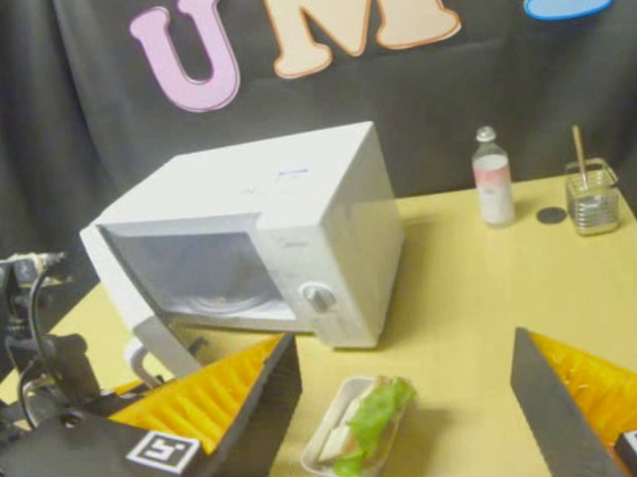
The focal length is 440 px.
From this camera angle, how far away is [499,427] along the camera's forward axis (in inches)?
15.91

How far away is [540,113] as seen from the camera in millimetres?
670

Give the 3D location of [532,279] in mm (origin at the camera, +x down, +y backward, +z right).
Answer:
(80, -576, 311)

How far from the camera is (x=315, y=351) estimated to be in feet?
2.000

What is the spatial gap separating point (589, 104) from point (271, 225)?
0.609 meters

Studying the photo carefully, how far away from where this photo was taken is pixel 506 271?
610 millimetres

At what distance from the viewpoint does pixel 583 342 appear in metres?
0.447

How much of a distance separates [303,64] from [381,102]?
0.172 metres

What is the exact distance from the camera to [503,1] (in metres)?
0.550

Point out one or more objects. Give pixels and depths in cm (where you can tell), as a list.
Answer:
- small bottle [492,177]: 65.0 cm
- sandwich [366,425]: 36.1 cm
- microwave oven [293,206]: 47.9 cm
- tabletop [480,312]: 56.5 cm
- glass jar [593,197]

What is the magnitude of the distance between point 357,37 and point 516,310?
0.580m

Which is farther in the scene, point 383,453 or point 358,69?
point 358,69

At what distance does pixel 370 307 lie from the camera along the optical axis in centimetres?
55.8

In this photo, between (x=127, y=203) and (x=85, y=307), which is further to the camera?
(x=85, y=307)

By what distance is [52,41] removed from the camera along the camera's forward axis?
909 mm

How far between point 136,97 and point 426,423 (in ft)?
3.254

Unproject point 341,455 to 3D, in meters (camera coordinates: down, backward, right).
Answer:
(0.225, -0.342, 0.009)

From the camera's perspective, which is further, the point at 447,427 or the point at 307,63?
the point at 307,63
